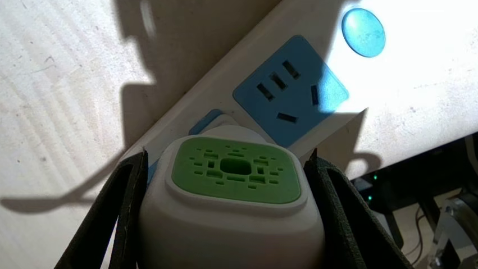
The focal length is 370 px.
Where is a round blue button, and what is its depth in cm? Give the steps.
Location: (363, 24)
Endpoints: (351, 8), (375, 56)
Apparent size = √((375 - 351)² + (56 - 8)²) = 54 px
Real size ≈ 1.9 cm
Depth = focal length · real size / apparent size = 370 · 1.9 / 54 = 13.0 cm
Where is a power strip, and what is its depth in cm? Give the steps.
Location: (305, 68)
Endpoints: (260, 22), (349, 119)
Apparent size = √((349 - 260)² + (119 - 22)²) = 132 px
Real size ≈ 5.2 cm
Depth = focal length · real size / apparent size = 370 · 5.2 / 132 = 14.6 cm
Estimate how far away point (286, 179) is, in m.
0.088
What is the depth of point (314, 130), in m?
0.148
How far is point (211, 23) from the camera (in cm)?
16.3
